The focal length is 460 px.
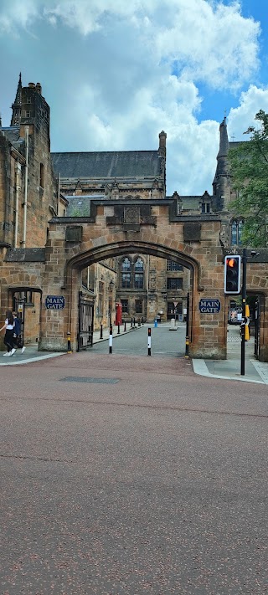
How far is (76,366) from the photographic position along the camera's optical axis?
46.3ft

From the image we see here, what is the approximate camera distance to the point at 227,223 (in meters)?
68.2

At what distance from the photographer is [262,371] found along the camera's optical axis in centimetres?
1435

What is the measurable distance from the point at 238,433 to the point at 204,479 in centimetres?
203

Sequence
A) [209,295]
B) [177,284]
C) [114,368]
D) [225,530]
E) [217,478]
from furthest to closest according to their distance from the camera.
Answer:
[177,284]
[209,295]
[114,368]
[217,478]
[225,530]

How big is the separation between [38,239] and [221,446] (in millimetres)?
22629

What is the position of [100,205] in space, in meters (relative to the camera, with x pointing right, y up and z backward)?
(-1.40, 3.80, -19.14)

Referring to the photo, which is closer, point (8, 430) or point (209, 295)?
point (8, 430)

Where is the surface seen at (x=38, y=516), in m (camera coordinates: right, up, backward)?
(-0.74, -1.68, -3.56)

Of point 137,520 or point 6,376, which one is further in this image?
point 6,376

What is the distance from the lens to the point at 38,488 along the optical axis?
13.5 feet

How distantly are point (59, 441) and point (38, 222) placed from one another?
22.0m

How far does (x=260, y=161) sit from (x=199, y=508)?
1142 inches

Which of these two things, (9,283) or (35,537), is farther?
(9,283)

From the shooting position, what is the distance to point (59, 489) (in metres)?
4.09

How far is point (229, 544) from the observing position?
3.20m

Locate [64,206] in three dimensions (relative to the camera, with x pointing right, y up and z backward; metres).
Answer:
(-5.04, 6.66, -33.81)

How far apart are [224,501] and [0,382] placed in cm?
761

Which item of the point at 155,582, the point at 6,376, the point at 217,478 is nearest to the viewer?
the point at 155,582

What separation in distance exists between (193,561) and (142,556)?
324 mm

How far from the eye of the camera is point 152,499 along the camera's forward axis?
3957 millimetres

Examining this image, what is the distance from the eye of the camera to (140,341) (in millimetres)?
28344

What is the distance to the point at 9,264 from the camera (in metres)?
19.3
